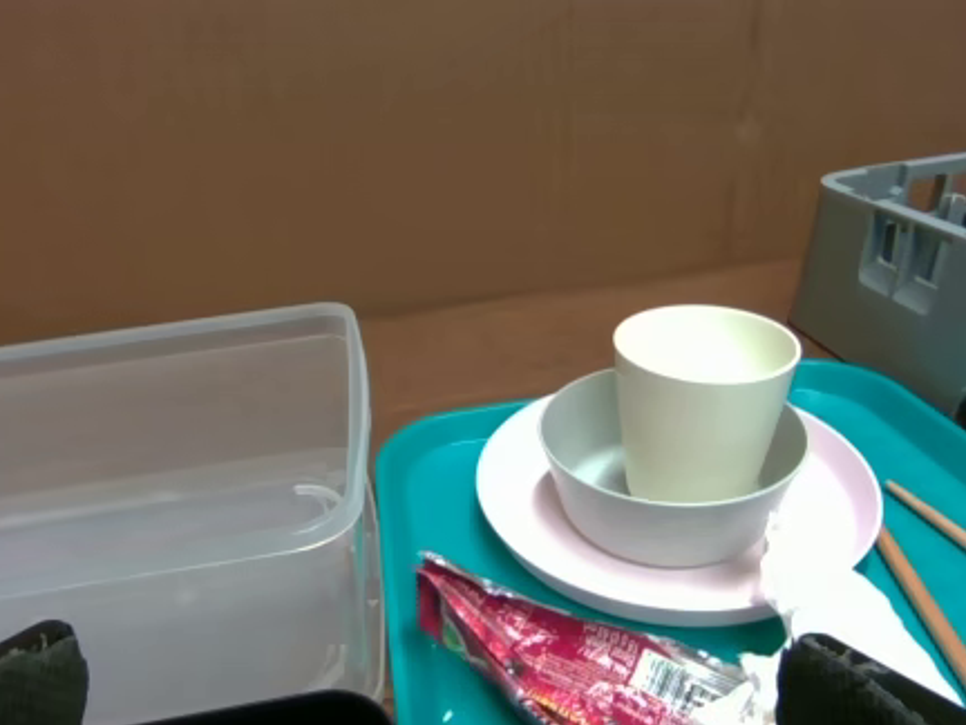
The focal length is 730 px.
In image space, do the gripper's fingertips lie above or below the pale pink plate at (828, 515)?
Below
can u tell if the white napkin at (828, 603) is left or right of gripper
Right
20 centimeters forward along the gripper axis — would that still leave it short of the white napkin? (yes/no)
No
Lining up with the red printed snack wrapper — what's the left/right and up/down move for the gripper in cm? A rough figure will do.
Right 6 centimeters; down 13 centimeters
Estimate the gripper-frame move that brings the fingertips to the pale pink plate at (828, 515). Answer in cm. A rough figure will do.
Right 18 centimeters; down 12 centimeters; forward 21 centimeters
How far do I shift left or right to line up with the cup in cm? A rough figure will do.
Right 12 centimeters
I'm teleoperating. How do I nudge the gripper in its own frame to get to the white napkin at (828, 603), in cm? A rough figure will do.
Right 14 centimeters; down 11 centimeters; forward 13 centimeters
